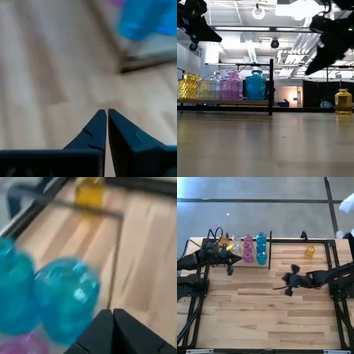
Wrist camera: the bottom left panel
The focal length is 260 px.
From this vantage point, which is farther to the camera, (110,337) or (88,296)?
(88,296)

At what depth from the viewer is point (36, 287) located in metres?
0.265

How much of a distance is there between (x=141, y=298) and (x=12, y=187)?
1.304 ft

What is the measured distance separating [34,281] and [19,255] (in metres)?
0.030

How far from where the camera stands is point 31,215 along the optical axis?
1.851ft

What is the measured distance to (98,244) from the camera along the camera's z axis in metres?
0.510

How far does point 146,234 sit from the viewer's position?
537 millimetres

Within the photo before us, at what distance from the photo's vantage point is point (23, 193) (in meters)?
0.605

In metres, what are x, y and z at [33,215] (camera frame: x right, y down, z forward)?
(-0.119, -0.108, 0.571)

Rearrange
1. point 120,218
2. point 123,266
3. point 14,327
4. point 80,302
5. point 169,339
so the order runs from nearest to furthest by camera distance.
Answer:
point 80,302, point 14,327, point 169,339, point 123,266, point 120,218

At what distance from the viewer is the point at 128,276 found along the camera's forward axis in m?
0.446

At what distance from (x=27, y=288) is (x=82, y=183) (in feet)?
1.174

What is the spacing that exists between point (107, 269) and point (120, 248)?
65 mm

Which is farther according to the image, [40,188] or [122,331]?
[40,188]

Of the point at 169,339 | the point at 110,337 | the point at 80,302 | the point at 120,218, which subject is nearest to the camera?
the point at 110,337

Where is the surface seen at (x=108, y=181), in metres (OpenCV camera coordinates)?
(0.054, -0.223, 0.705)

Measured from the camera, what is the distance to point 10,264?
0.840 feet

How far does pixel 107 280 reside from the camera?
0.441 meters

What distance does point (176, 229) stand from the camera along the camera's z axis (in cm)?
55.1

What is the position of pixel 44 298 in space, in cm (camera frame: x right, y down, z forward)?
(-4.2, 3.2, 25.2)

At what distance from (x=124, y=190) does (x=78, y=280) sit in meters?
0.480

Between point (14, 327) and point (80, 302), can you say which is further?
point (14, 327)
